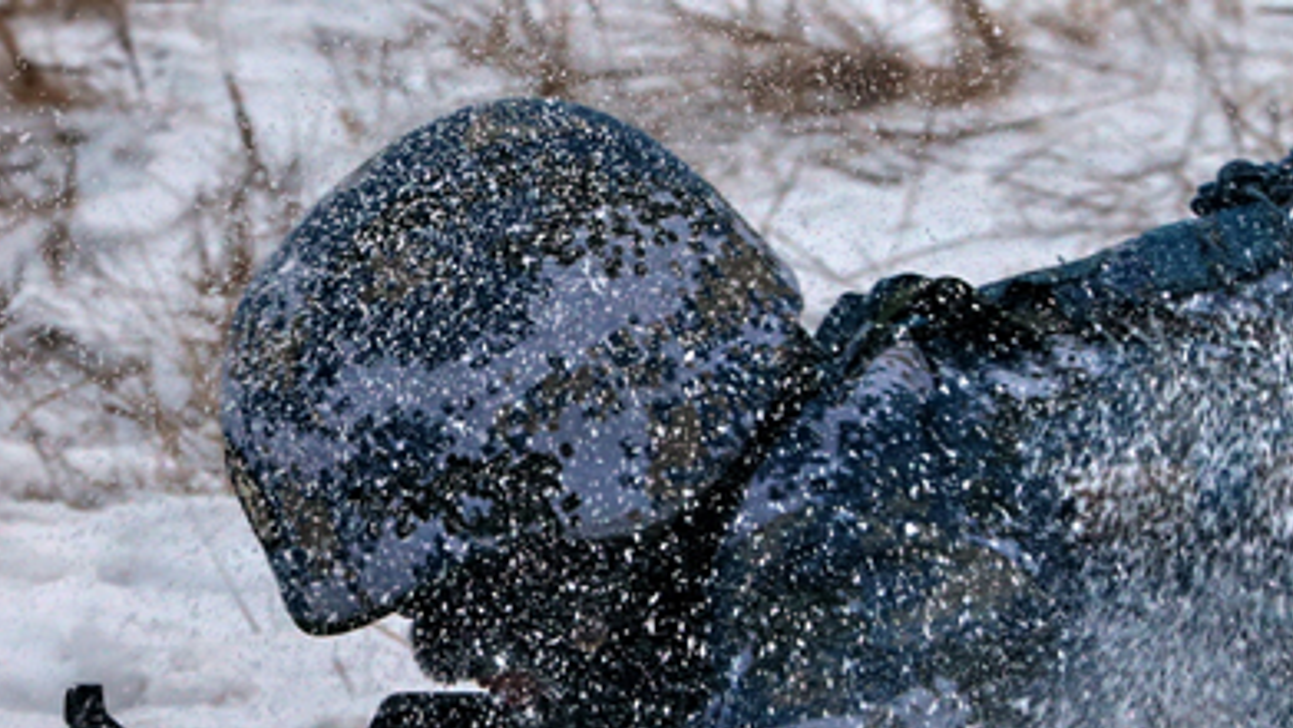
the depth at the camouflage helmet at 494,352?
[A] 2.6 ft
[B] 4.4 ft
B
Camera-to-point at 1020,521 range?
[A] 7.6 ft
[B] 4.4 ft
B
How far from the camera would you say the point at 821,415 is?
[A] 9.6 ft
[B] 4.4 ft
B
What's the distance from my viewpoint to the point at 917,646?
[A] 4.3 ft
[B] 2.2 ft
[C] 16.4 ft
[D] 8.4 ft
A
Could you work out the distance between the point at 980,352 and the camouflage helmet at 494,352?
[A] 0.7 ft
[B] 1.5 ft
A
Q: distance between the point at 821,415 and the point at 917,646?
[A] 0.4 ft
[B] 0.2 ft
A
